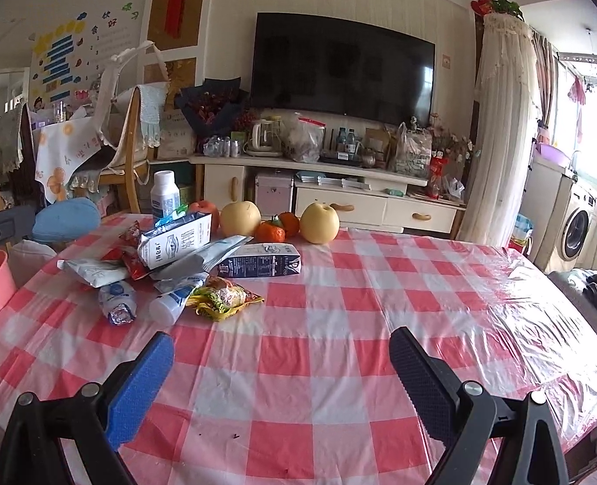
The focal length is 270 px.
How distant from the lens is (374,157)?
5.273ft

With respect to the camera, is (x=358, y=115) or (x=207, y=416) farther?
(x=358, y=115)

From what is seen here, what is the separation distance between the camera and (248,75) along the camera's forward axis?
1472mm

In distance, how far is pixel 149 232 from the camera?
33.0 centimetres

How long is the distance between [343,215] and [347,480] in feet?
4.925

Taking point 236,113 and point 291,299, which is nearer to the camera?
point 291,299

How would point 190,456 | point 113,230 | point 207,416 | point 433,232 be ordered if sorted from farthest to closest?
point 433,232, point 113,230, point 207,416, point 190,456

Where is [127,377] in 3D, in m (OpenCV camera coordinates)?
(-0.056, 0.044, 0.066)

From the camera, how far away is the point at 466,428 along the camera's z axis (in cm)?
4.6

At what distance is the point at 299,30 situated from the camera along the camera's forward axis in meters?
1.313

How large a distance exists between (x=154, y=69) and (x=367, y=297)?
196.4cm

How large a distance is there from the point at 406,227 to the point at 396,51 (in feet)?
4.024

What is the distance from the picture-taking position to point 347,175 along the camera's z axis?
1588mm

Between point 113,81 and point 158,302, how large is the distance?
1293 millimetres

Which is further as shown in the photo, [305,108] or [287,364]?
[305,108]

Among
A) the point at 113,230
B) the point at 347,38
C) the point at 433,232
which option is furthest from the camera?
the point at 433,232

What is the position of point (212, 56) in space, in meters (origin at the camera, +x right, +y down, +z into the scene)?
(-0.541, -1.253, 1.400)

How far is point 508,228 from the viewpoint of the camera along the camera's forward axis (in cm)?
146.5

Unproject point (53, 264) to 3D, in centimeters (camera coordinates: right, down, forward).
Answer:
(-46.1, 3.5, 34.5)

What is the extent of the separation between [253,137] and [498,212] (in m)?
1.628

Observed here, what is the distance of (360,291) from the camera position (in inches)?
15.73

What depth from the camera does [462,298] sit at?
40.2 centimetres

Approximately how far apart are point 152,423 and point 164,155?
5.552ft
